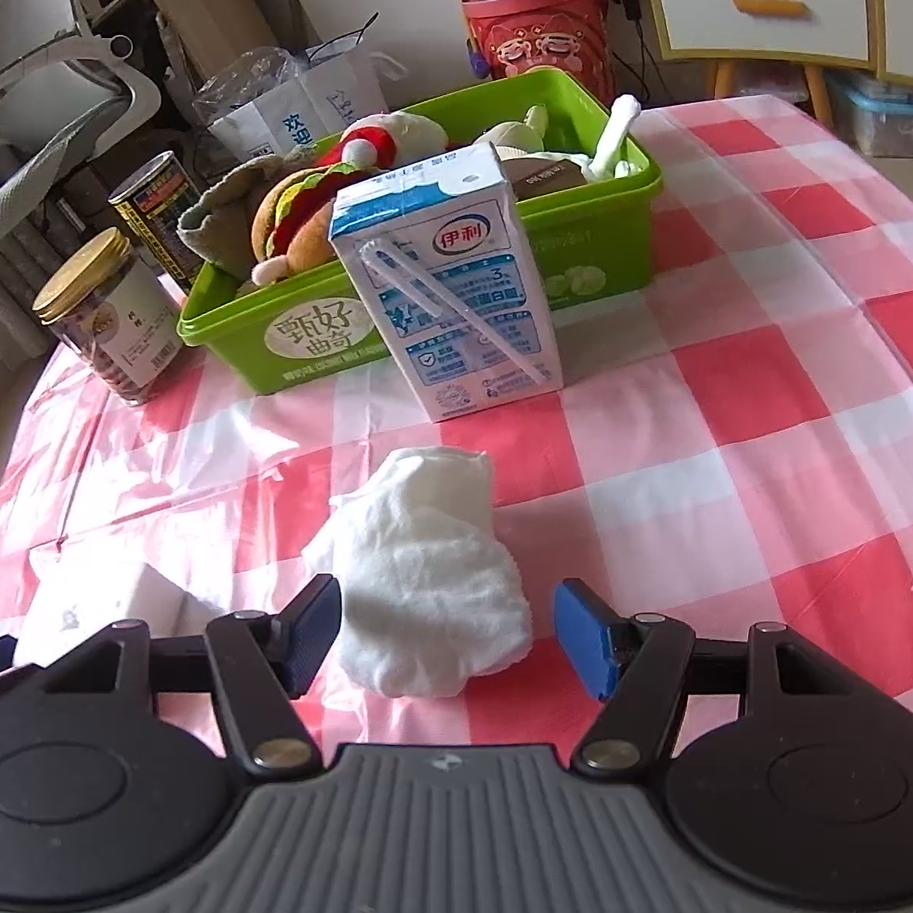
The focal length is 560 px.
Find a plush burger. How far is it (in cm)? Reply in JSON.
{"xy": [299, 215], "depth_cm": 24.4}
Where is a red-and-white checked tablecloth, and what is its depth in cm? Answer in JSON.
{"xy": [778, 418], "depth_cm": 20.0}
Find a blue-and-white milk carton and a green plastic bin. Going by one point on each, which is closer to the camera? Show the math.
Blue-and-white milk carton: pixel (457, 291), depth ~ 20.3 cm
Green plastic bin: pixel (599, 253), depth ~ 24.8 cm
Compare the depths: 20.3 < 24.8
Answer: blue-and-white milk carton
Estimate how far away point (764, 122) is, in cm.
33.2
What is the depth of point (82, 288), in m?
0.297
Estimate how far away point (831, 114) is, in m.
0.727
